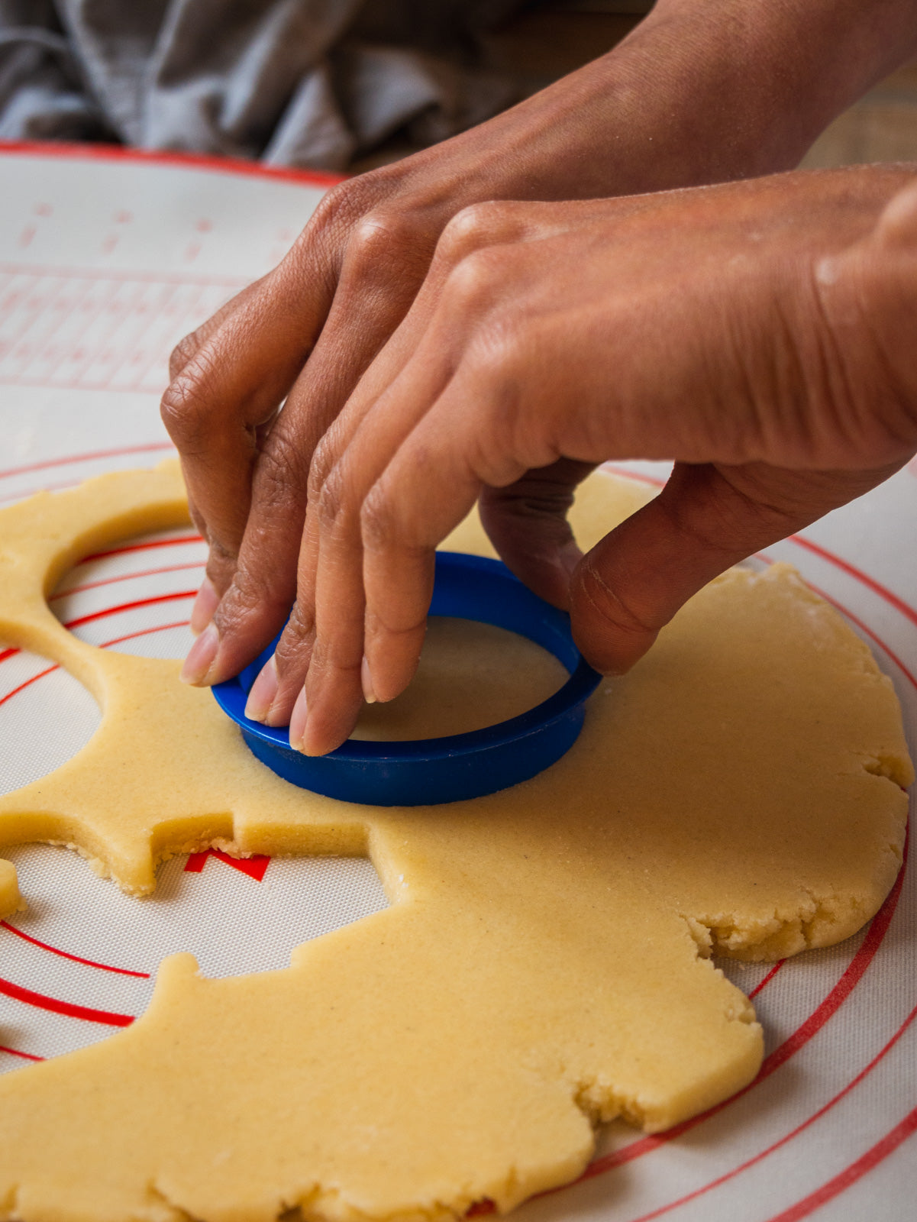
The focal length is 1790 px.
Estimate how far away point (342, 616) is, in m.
0.37
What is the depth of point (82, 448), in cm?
55.2
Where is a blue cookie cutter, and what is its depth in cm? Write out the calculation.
Pixel: (450, 753)
Edge pixels: (286, 779), (579, 654)
Span in pixels = sqrt((579 - 286)**2 + (779 - 654)**2) = 319 px
Physical span ~ 7.0 cm
Distance from the camera = focal length * physical span / span in pixels = 1790 * 7.0 / 319 = 39.3 cm
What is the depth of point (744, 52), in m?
0.45
